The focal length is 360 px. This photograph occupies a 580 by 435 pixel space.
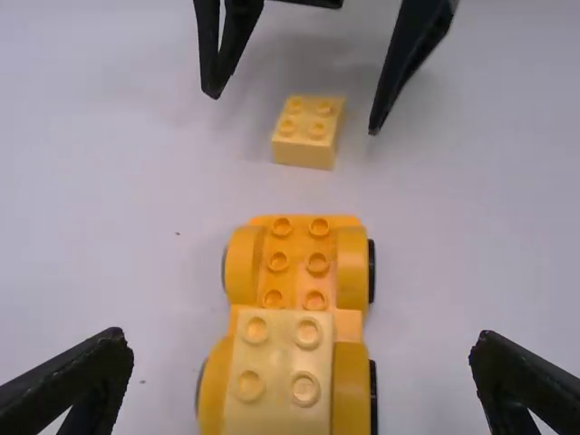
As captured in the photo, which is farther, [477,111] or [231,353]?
[477,111]

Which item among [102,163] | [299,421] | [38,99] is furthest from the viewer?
[38,99]

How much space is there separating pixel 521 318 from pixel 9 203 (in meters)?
0.281

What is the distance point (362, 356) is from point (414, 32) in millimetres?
131

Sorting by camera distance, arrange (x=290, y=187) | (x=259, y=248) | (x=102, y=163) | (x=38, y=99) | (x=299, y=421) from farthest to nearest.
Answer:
(x=38, y=99)
(x=102, y=163)
(x=290, y=187)
(x=259, y=248)
(x=299, y=421)

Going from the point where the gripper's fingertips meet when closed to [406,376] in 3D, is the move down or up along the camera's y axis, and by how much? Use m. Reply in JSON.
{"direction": "down", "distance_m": 0.027}

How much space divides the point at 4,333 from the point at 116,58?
213 millimetres

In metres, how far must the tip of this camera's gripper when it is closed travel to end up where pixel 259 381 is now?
0.021

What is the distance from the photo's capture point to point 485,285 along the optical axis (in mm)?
152

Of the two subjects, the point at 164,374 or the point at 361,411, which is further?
the point at 164,374

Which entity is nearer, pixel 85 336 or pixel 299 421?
pixel 299 421

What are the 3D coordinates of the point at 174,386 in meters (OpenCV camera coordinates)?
(-0.052, 0.070, 0.148)

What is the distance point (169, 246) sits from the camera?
18.3cm

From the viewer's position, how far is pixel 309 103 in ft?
0.630

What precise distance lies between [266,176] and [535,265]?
0.136 m

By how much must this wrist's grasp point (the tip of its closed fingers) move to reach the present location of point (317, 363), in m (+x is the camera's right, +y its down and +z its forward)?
(0.006, 0.009, 0.012)

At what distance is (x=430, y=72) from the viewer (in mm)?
223

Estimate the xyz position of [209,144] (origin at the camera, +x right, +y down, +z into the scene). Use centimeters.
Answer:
(-5.4, -4.7, 21.6)

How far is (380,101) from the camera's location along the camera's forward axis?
161 mm

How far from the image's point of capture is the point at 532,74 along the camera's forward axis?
21.1 cm

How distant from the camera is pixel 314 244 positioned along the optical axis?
148 millimetres

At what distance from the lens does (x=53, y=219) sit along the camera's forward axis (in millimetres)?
202

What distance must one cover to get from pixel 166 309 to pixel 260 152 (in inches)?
3.92

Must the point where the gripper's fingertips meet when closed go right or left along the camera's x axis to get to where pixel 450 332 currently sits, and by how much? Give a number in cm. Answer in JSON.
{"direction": "right", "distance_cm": 6.2}

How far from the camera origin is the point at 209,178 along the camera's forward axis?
20.2 centimetres

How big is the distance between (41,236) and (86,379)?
0.158 metres

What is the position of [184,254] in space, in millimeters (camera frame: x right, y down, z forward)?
(-58, 17, 179)
